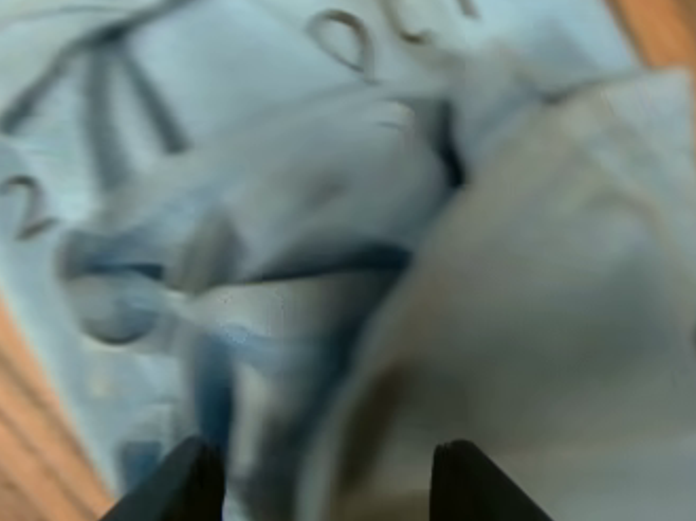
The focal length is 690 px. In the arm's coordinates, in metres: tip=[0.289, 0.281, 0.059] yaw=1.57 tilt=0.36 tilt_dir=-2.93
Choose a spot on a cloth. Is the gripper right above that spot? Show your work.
Cloth: pixel (295, 128)
Spot straight below the gripper: (347, 348)
Offset right in the picture ≈ -0.009 m
Offset up in the picture ≈ 0.051 m
Picture right, in the arm's axes = (cos(yaw), sin(yaw)) = (cos(1.57), sin(1.57)) = (0.001, 1.000)
Picture up, in the arm's axes = (-sin(yaw), cos(yaw)) = (-1.000, 0.001)
Move = offset right · picture right + offset up · picture up = -0.009 · (0.001, 1.000) + 0.051 · (-1.000, 0.001) = (-0.051, -0.009) m
Goal = tip + move = (0.289, 0.281) + (-0.051, -0.009) = (0.238, 0.272) m
Length of the move = √((-0.051)² + (-0.009)²) = 0.052 m
Lined up (within 0.02 m)? 0.052 ≥ 0.02, so no
